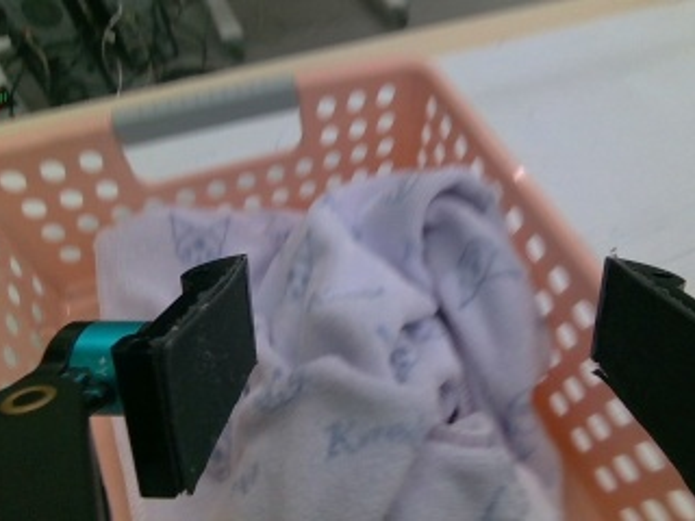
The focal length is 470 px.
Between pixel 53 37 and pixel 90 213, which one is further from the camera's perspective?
pixel 53 37

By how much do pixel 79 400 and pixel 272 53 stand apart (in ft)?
5.455

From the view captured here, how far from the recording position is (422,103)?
22.8 cm

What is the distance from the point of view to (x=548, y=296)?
17.2 cm

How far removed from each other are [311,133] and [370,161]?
0.121 feet

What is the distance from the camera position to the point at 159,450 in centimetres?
6.9

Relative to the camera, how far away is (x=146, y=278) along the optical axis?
210 mm

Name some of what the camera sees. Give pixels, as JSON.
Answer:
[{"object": "cloth", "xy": [396, 326]}]

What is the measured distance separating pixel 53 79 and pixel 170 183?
1344mm

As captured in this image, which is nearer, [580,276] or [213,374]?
[213,374]

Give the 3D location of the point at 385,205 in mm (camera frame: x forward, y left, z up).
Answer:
(189, -16, 22)

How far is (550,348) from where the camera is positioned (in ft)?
0.577

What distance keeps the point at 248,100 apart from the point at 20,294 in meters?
0.131

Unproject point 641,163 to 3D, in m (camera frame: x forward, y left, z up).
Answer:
(0.298, -0.195, 0.064)

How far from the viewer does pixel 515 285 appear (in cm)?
17.2

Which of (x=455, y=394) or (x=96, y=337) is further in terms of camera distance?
(x=455, y=394)

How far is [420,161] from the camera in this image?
0.814ft

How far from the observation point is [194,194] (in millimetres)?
235
